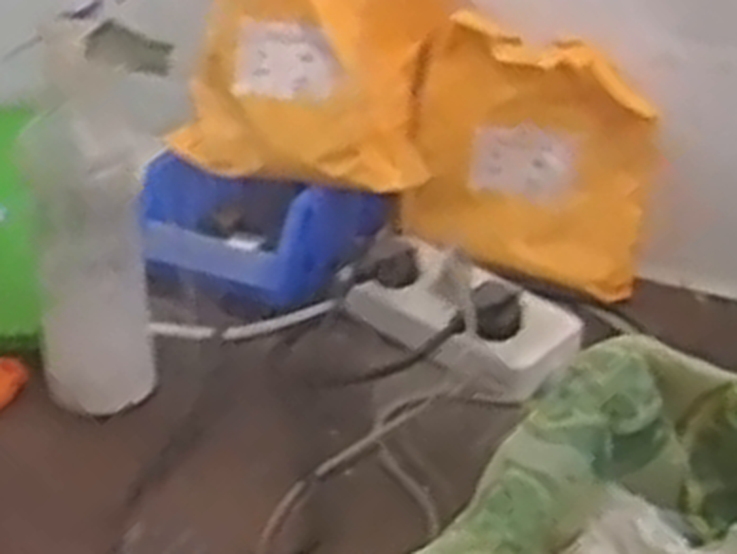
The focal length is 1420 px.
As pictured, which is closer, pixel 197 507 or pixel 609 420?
pixel 609 420

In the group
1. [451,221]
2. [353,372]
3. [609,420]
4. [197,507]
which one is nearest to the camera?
[609,420]

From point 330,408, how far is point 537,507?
254 millimetres

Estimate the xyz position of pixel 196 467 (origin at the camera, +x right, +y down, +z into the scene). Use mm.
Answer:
(-96, 107, 803)

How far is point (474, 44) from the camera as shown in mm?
947

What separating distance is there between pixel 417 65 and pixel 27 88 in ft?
1.21

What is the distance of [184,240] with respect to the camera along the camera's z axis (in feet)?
3.13

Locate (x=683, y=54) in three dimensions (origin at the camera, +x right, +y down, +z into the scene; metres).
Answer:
(0.202, -0.143, 0.903)

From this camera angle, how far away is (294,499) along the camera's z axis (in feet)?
2.59

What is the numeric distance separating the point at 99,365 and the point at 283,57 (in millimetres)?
231

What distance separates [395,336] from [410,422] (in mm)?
89

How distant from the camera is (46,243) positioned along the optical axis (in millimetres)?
835

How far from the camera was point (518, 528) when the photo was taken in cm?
62.3

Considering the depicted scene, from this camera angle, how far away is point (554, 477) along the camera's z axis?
64.1cm

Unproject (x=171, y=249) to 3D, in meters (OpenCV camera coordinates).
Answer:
(-0.129, -0.018, 0.955)

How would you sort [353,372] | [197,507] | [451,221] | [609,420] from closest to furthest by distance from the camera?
[609,420] → [197,507] → [353,372] → [451,221]

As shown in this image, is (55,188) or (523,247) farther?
(523,247)

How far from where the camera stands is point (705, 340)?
3.103 feet

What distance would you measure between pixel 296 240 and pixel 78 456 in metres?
0.21

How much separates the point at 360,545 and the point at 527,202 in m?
0.30

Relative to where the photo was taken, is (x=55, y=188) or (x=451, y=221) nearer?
(x=55, y=188)

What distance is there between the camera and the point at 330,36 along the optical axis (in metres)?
0.92

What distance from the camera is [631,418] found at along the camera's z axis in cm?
69.9
